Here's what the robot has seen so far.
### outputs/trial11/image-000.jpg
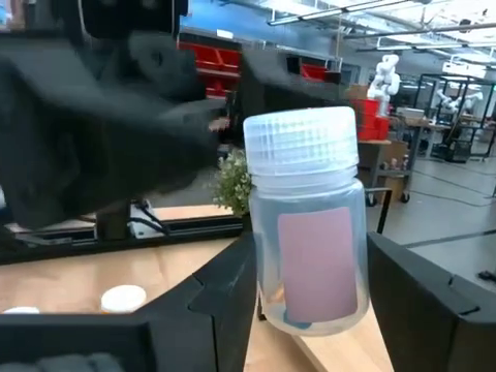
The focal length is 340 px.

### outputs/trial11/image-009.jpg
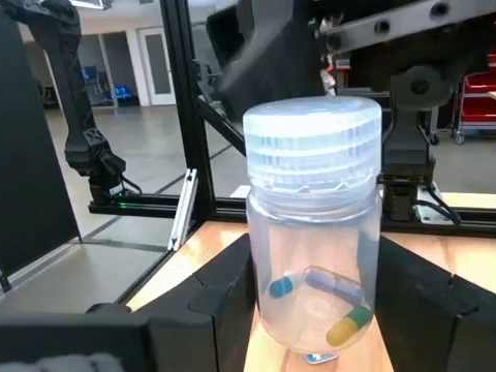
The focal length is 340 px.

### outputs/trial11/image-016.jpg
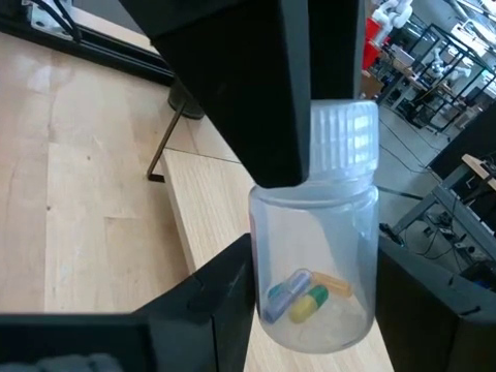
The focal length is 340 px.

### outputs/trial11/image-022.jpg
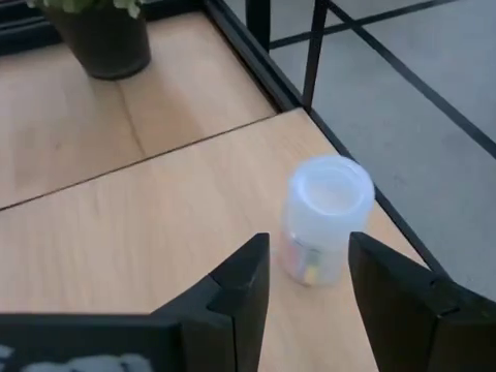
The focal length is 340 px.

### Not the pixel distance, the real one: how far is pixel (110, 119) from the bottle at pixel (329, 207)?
0.8 feet.

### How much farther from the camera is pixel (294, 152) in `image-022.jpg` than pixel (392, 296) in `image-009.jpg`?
0.4 feet.

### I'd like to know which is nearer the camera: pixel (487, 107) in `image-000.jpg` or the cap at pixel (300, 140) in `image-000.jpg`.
The cap at pixel (300, 140) in `image-000.jpg`.

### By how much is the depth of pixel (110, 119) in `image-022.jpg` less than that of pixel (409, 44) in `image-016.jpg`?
13.9 feet.

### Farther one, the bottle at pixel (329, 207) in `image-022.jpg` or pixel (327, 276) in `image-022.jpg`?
Pixel (327, 276) in `image-022.jpg`.

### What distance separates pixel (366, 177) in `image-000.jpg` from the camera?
11.1 feet.

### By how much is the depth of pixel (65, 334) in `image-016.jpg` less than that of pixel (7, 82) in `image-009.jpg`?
6.2 feet.

